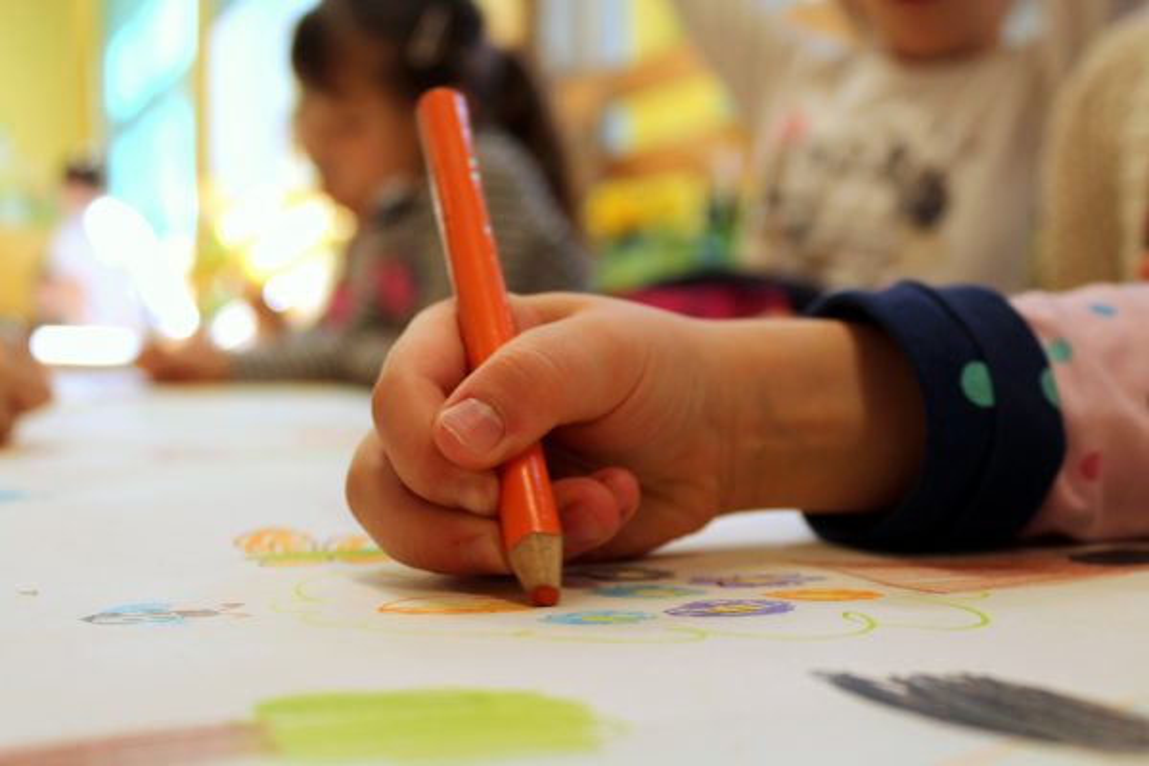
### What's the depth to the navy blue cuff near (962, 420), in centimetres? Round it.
It's 41 cm away.

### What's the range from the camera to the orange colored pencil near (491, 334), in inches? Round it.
Roughly 15 in from the viewpoint.

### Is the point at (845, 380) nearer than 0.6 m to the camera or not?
yep

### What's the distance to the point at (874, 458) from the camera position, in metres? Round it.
The point at (874, 458) sits about 0.43 m away.

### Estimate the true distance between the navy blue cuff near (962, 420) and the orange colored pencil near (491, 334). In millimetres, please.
Approximately 104 mm.

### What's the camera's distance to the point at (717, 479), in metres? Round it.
I'd say 0.42 m.

